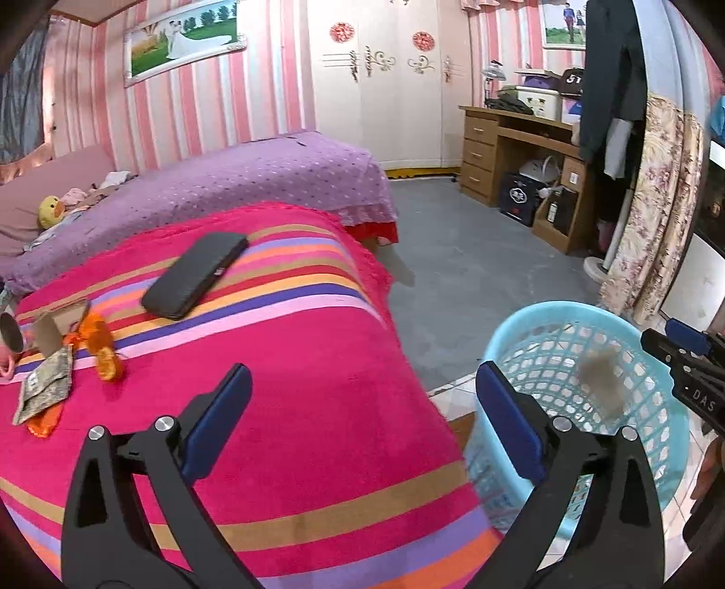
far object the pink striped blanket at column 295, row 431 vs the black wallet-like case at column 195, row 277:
The black wallet-like case
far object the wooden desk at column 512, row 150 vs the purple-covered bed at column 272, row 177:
The wooden desk
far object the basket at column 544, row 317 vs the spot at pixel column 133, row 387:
The basket at column 544, row 317
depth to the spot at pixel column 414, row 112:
214.9 cm
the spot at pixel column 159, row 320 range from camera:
24.1 cm
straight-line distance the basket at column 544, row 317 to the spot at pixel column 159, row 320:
40.7 cm
